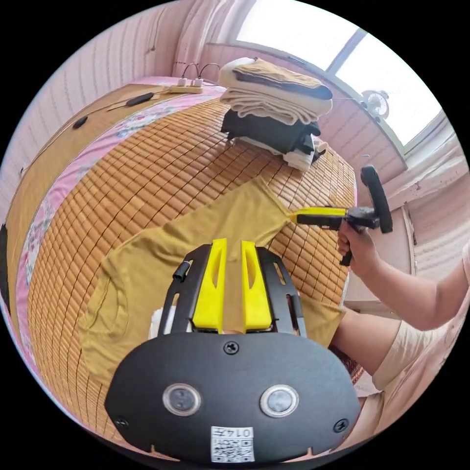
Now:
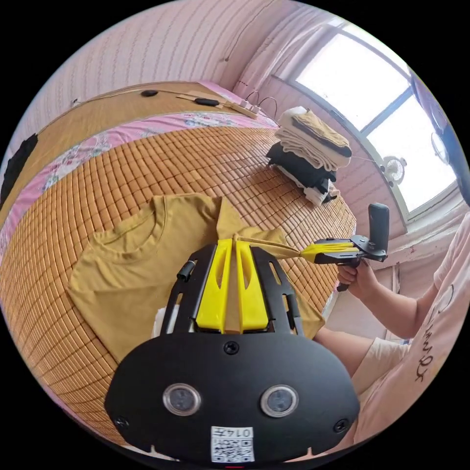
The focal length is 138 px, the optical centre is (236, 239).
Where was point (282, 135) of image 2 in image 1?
[231, 98]
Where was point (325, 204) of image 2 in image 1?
[314, 164]
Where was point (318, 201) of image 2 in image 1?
[306, 165]
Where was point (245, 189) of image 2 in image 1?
[204, 189]
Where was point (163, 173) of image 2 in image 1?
[104, 217]
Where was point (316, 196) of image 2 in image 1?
[301, 159]
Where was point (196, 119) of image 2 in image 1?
[129, 125]
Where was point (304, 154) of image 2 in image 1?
[268, 111]
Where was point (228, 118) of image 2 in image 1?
[168, 105]
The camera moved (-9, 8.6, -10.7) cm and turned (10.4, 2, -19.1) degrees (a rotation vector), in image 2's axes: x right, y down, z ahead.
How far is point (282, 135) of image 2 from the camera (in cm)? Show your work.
Same point in image 1: (231, 98)
Lens distortion: too large to triangulate
Depth by eye ~ 43.8 cm
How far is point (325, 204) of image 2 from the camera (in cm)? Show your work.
Same point in image 1: (314, 164)
Lens distortion: too large to triangulate
Depth by eye ~ 66.9 cm
